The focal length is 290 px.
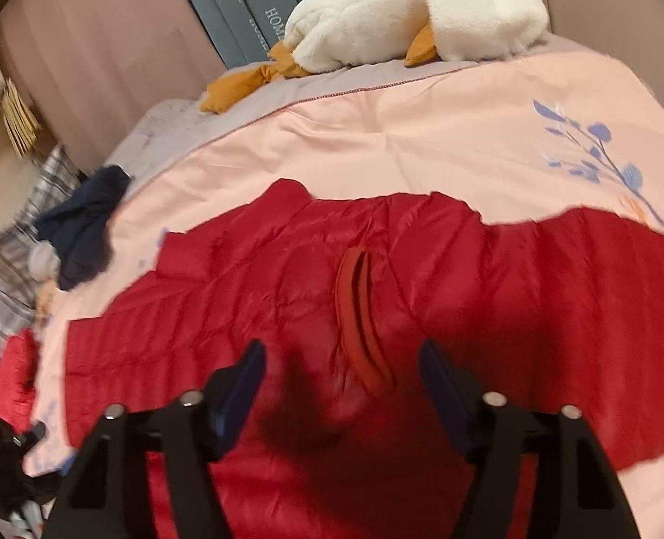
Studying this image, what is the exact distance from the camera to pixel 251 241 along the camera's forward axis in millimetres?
239

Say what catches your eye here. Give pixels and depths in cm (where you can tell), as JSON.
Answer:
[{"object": "dark blue garment", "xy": [86, 221]}, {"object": "pink bed cover", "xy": [433, 128], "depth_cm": 28.2}, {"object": "red quilted jacket", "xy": [433, 299], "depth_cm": 14.5}, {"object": "white plush goose", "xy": [414, 17]}]

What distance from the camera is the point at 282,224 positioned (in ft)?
0.761

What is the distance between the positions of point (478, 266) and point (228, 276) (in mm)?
189

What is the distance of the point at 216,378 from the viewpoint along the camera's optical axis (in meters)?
0.088

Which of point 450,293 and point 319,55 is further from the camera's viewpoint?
point 319,55

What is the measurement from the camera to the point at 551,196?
0.579 feet

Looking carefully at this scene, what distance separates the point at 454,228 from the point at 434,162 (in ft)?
0.404

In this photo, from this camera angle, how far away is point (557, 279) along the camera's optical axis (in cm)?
11.5

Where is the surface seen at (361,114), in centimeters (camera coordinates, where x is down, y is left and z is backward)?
(-18.7, -3.4, -30.7)

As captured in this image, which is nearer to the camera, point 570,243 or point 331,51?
point 570,243

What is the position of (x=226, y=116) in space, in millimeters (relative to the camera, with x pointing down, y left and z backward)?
(-293, 206, -464)

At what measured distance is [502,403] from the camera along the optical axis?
6.8 cm

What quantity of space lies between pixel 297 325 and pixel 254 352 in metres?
0.067

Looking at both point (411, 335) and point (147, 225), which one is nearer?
point (411, 335)

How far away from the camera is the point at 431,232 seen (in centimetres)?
16.4

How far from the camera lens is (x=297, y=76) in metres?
0.429

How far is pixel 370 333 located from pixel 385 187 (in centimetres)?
15.5
